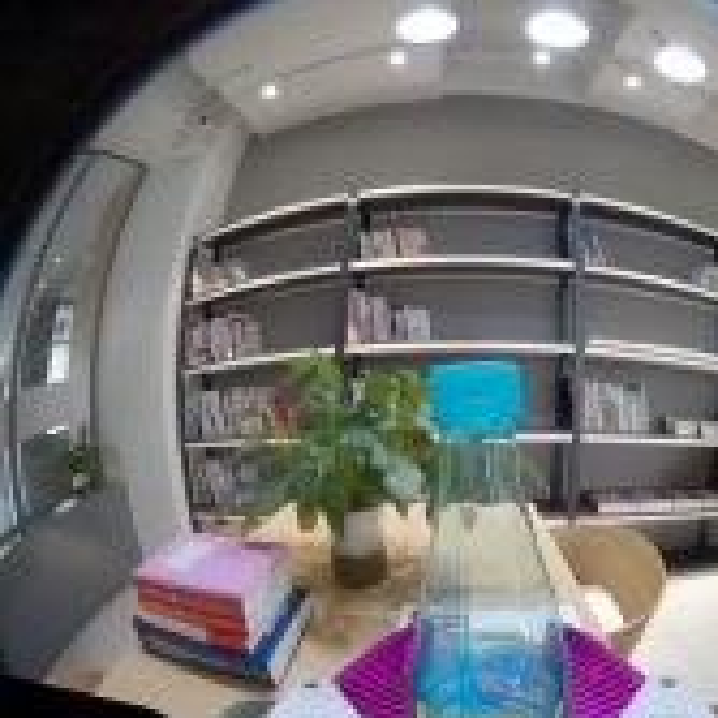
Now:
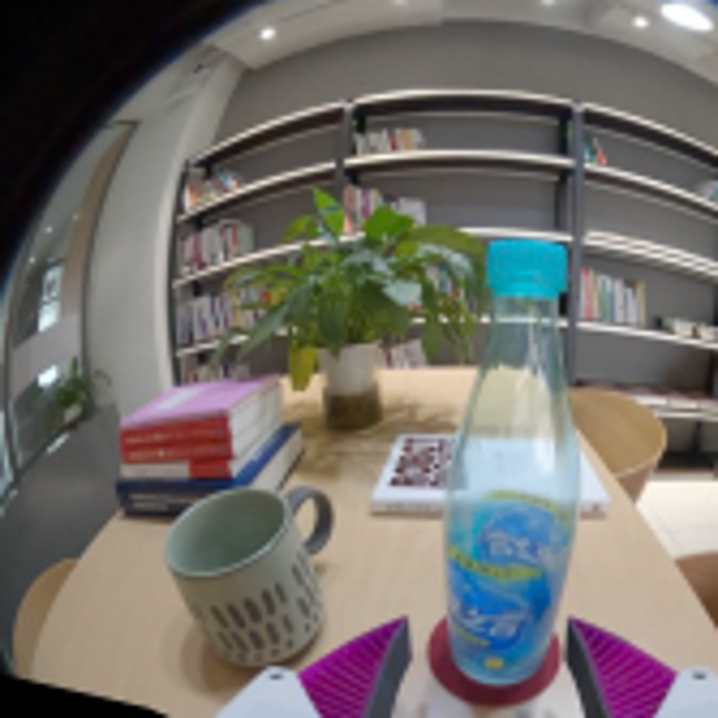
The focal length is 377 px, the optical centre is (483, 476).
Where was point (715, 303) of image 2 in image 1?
[717, 395]
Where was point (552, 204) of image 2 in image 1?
[554, 309]
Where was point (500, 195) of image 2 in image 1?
[503, 303]
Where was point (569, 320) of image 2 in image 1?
[573, 434]
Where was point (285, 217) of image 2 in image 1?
[293, 320]
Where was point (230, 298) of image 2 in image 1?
[238, 398]
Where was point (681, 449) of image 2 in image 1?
[688, 548]
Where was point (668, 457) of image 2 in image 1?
[676, 559]
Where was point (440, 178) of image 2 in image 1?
[444, 285]
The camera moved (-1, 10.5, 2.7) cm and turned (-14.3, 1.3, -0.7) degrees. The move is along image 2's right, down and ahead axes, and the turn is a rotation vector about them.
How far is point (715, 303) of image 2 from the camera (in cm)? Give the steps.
Match in image 1: (717, 395)
Lens distortion: too large to triangulate
Estimated depth ≈ 178.3 cm
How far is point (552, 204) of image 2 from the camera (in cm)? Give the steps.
Match in image 1: (554, 309)
Lens distortion: too large to triangulate
Estimated depth ≈ 154.6 cm
